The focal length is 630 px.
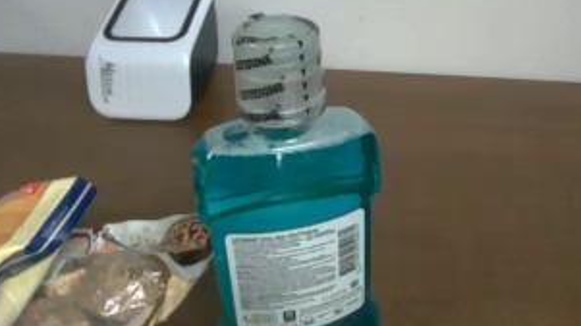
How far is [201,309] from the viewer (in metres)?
0.355

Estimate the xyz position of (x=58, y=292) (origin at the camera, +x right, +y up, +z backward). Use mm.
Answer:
(-115, -65, -333)

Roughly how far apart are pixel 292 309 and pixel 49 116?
1.274 feet

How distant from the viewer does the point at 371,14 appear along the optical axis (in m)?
0.603

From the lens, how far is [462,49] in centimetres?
59.8

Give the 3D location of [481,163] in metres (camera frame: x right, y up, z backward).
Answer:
(0.147, 0.000, -0.467)

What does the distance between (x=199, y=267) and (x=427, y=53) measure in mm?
364

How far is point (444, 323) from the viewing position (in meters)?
0.330

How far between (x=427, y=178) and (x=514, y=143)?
0.296 ft

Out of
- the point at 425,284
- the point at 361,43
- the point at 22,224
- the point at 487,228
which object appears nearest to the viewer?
the point at 22,224

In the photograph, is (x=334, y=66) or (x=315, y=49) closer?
(x=315, y=49)

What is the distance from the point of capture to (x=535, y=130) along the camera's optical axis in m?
0.504

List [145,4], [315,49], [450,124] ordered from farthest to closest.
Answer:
[145,4] → [450,124] → [315,49]

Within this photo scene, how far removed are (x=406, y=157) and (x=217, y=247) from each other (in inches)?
10.04

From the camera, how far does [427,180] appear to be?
0.451 m

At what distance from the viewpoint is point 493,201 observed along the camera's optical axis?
0.423 meters

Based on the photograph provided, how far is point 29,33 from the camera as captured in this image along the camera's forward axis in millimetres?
711

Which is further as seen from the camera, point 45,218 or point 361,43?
point 361,43

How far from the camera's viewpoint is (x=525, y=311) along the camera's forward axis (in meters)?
0.331

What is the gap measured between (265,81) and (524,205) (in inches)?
10.16

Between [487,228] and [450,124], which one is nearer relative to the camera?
[487,228]

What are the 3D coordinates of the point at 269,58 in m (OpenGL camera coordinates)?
(-0.007, 0.038, -0.227)

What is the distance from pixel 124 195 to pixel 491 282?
0.259m
